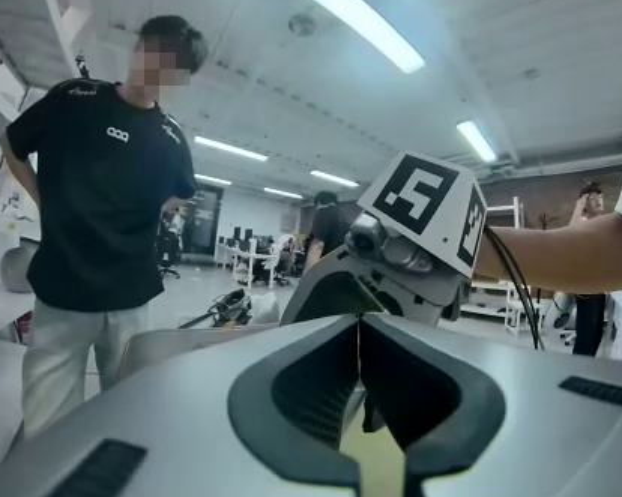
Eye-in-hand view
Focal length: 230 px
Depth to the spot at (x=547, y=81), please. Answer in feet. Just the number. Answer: 3.8
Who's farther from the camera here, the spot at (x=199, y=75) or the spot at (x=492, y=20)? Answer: spot at (x=199, y=75)
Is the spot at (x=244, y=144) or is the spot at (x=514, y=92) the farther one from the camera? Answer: spot at (x=244, y=144)
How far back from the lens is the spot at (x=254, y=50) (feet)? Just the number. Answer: 5.9
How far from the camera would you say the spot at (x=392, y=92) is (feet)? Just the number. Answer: 7.0
